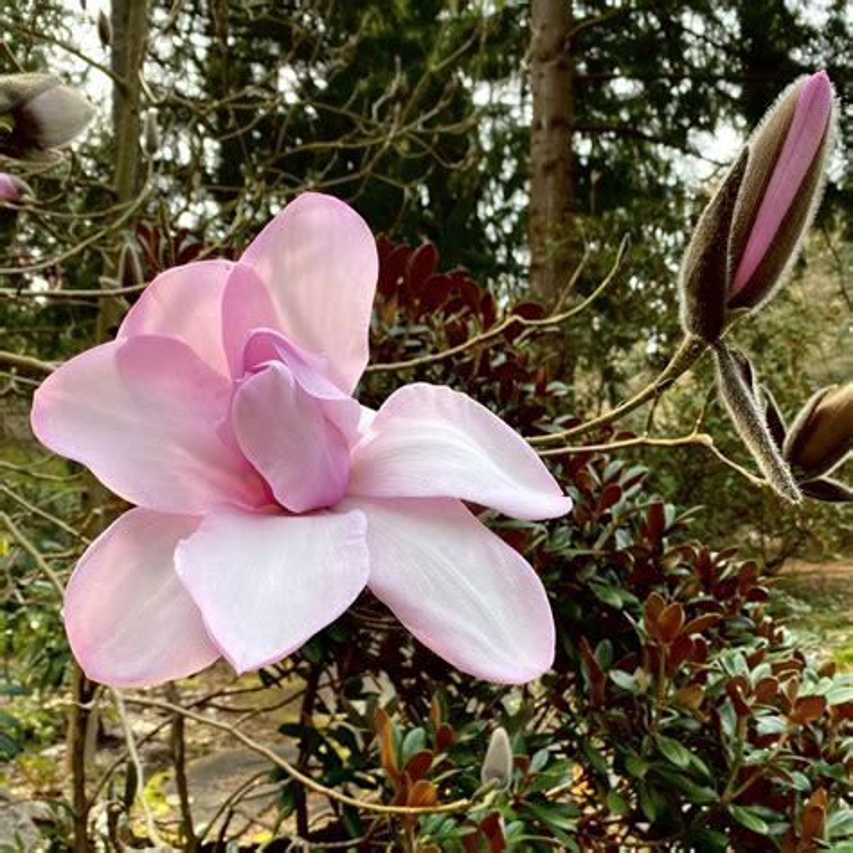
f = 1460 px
Q1. What would you say the width of the magnolia petal at pixel [146, 425] is? Roughly is fine.
A1. The estimated width of the magnolia petal at pixel [146, 425] is 55 millimeters.

Q2. Determine whether the pink magnolia flower at pixel [285, 474] is wider than 100 millimeters. Answer yes or no.
A2. Yes

Q3. Planning a pinch grasp on the flower center: how wide is it? Roughly is fine.
A3. The breadth of the flower center is about 42 millimeters.

